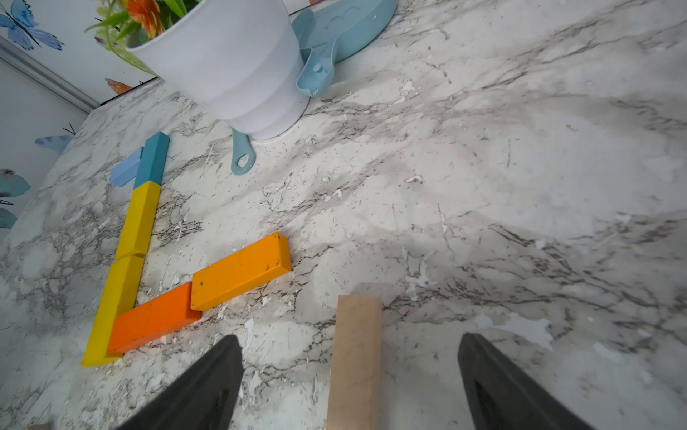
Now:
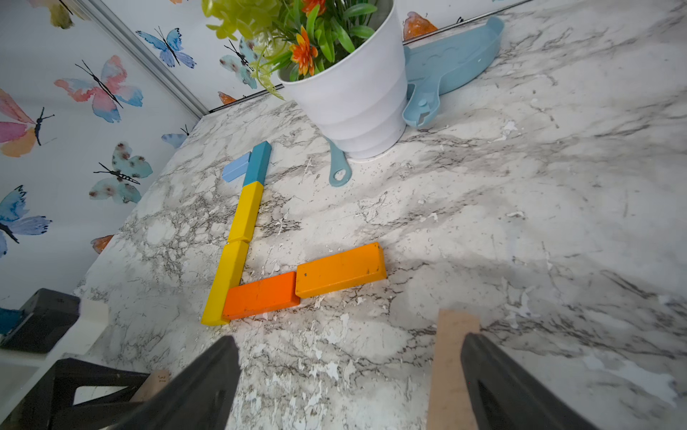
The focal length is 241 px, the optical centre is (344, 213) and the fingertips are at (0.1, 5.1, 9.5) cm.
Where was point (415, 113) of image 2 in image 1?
[310, 80]
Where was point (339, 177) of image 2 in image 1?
[242, 163]
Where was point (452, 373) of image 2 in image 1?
[352, 365]
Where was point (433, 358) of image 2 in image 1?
[332, 353]
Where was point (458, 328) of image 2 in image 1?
[357, 313]
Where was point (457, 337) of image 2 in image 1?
[355, 323]
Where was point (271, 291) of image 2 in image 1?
[164, 311]
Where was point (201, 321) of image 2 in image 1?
[83, 364]
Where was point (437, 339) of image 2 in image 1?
[336, 329]
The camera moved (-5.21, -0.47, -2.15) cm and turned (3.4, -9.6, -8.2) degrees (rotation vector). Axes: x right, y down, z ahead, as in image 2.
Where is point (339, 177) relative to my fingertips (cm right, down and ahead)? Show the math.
In image 1: (242, 163)
Lens distortion: small
Without the rotation = (242, 163) rotated by (-3.4, 9.6, 8.2) degrees = (294, 170)
Shift in x = 294 − 339 = -45 px
Pixels from centre = 294 − 344 = -50 px
Depth = (focal length × move right − pixels from centre × move ahead) ÷ shift = (241 × (-5.21) − (-50) × (-2.15)) ÷ (-45) = (-1255.61 − 107.5) ÷ (-45) = -1363.11 ÷ (-45) = 30.3 cm
Right of the camera ≈ -0.7 cm
Down from the camera ≈ -4.3 cm
From the fingertips = (right, down, depth) − fingertips = (-0.7, -4.3, 30.3) − (0.1, 5.1, 9.5) = (-0.8, -9.4, 20.8) cm
If I closed now, would that point be between the fingertips? no
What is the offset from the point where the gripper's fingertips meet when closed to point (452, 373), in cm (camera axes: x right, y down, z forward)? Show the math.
In image 1: (352, 365)
Lens distortion: small
Without the rotation = (352, 365) rotated by (-3.4, 9.6, 8.2) degrees = (370, 390)
Shift in x = 370 − 452 = -82 px
Pixels from centre = 370 − 344 = 26 px
Depth = (focal length × move right − pixels from centre × move ahead) ÷ shift = (241 × (-5.21) − 26 × (-2.15)) ÷ (-82) = (-1255.61 − (-55.9)) ÷ (-82) = -1199.71 ÷ (-82) = 14.6 cm
Right of the camera ≈ 6.5 cm
Down from the camera ≈ 9.1 cm
From the fingertips = (right, down, depth) − fingertips = (6.5, 9.1, 14.6) − (0.1, 5.1, 9.5) = (6.4, 4.0, 5.1) cm
If I closed now, would that point be between the fingertips? no
